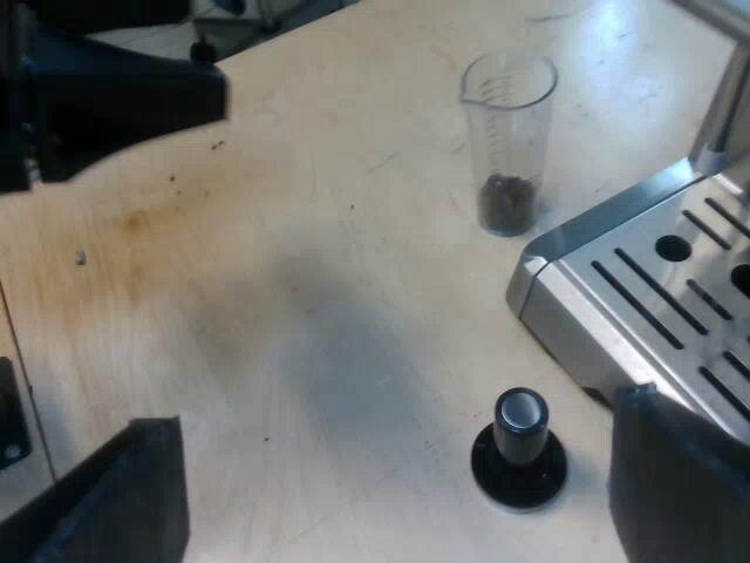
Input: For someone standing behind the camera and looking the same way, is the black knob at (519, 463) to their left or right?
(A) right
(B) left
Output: A
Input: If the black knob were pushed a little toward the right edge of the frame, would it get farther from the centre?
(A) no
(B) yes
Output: B
